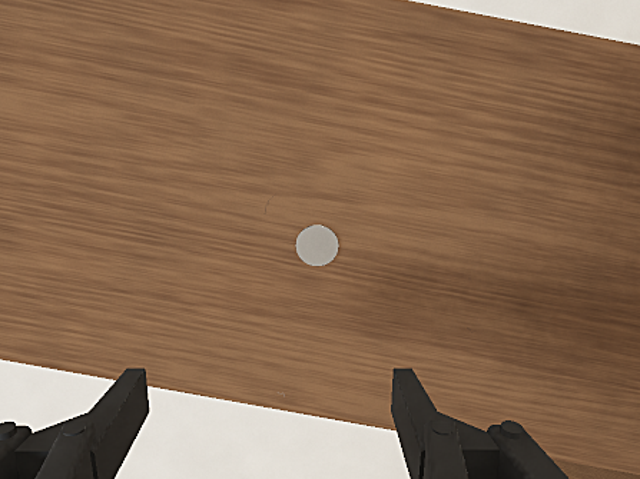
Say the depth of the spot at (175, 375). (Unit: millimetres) Roughly 305 millimetres.
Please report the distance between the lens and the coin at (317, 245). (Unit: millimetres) Roughly 278 millimetres.
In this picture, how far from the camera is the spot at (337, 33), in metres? Roughly 0.250 metres.
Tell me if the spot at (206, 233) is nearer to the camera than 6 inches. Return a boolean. False
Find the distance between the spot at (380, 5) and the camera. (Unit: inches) Roughly 9.7 inches.
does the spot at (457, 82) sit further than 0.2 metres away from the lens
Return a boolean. True
